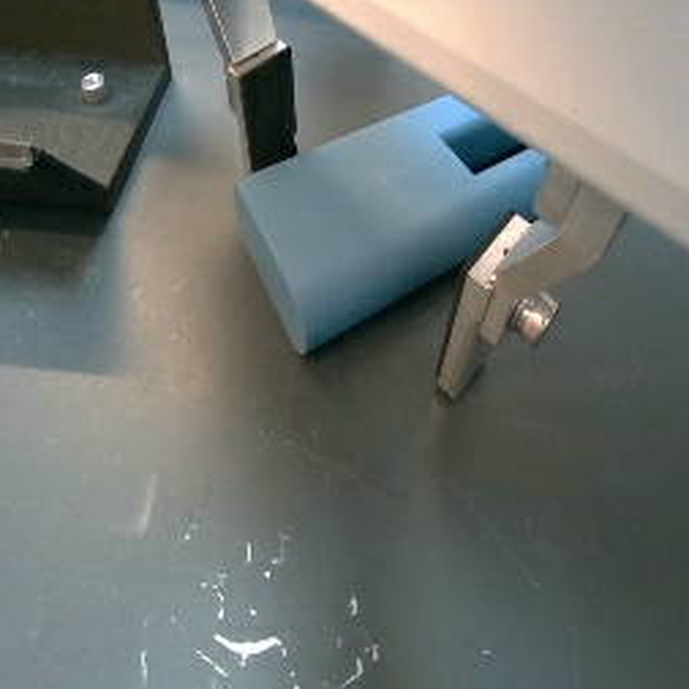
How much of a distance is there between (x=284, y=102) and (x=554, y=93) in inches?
4.69

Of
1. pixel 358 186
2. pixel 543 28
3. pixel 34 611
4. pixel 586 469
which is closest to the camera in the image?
pixel 543 28

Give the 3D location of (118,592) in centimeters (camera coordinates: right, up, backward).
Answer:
(-5.4, -4.5, -10.0)

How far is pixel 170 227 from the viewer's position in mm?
158

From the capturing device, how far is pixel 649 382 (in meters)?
0.138

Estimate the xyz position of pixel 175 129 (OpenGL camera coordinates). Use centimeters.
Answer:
(-7.5, 7.2, -18.7)

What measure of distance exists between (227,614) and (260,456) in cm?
3.1

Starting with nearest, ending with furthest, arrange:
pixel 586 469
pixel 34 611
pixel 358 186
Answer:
pixel 34 611, pixel 586 469, pixel 358 186

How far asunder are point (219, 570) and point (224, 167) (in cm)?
12.3

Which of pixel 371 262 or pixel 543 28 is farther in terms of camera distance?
pixel 371 262

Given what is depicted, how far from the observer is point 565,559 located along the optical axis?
4.35 inches

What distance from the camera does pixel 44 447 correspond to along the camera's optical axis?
0.115m

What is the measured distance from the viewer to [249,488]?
11.4cm

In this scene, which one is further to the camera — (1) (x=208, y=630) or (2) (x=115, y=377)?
(2) (x=115, y=377)

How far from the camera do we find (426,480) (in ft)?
0.388

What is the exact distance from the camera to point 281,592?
10.3cm

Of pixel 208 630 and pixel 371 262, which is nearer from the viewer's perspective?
pixel 208 630

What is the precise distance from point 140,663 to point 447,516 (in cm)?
7.9

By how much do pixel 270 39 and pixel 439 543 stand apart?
0.453ft

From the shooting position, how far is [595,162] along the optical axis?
6.2 cm

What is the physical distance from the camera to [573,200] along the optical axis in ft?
0.298

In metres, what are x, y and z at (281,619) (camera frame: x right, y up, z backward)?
(-0.015, -0.049, -0.100)

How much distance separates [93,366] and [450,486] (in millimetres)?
110
